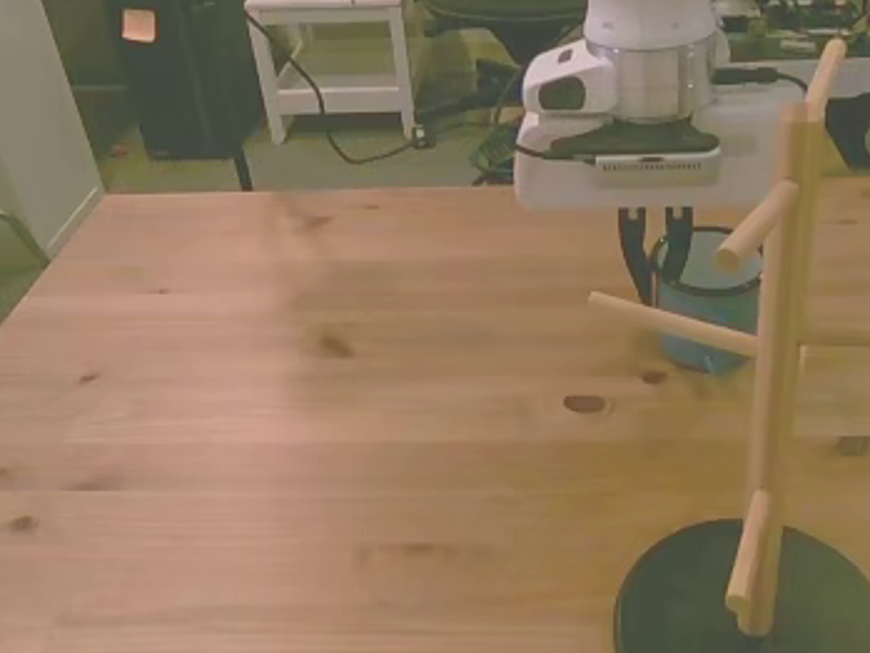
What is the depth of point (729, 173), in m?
0.68
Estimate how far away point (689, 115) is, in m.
0.66
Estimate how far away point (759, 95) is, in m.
0.66
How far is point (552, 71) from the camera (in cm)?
65.0
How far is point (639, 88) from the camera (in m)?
0.63
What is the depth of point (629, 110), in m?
0.64
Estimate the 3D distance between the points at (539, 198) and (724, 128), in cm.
13.9
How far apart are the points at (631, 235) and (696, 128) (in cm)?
9.8
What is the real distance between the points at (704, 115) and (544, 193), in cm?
12.5
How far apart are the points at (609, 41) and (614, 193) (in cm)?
11.8
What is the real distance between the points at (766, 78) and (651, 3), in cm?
10.4
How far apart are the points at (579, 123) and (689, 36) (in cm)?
9.4
